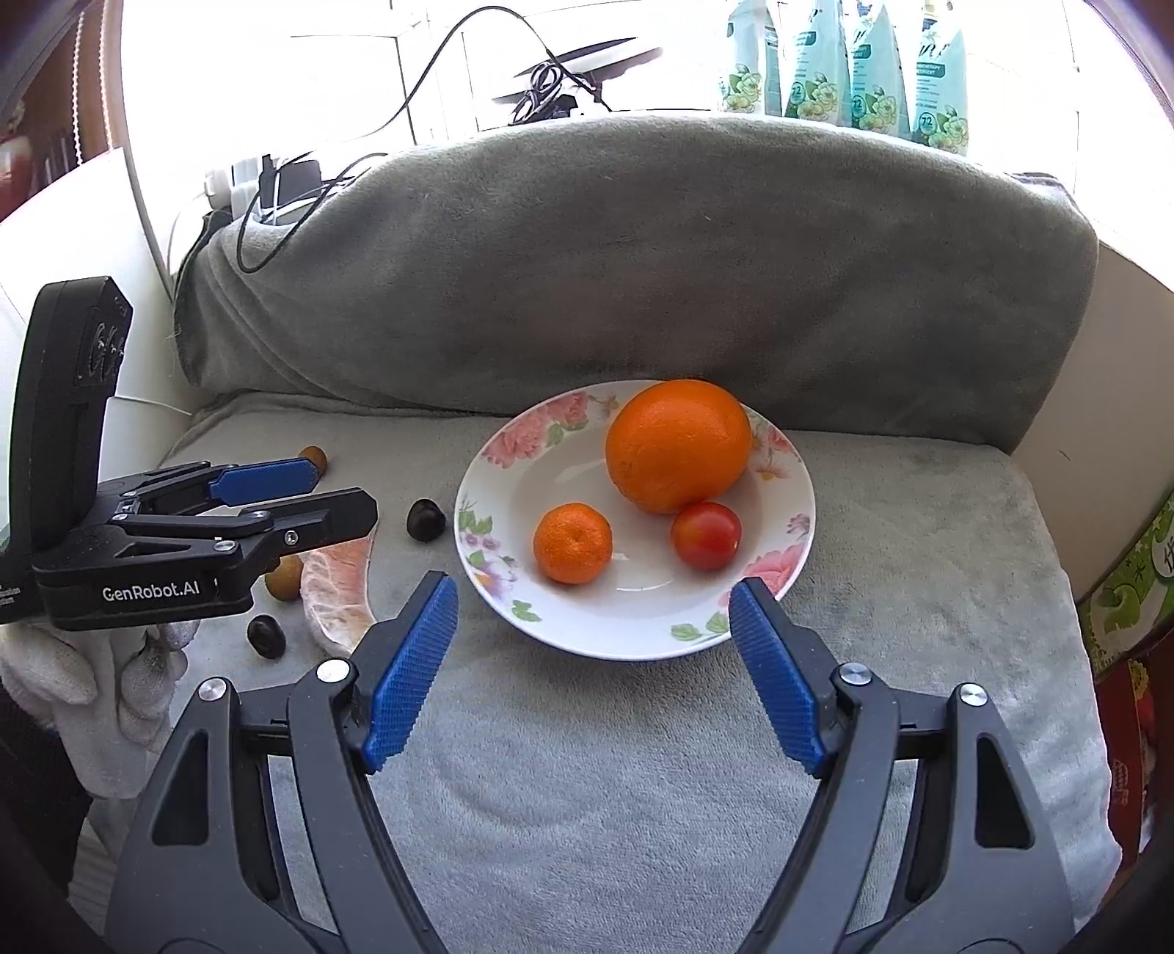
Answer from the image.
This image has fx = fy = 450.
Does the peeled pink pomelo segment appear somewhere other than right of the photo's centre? yes
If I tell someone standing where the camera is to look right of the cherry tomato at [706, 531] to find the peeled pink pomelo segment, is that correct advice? no
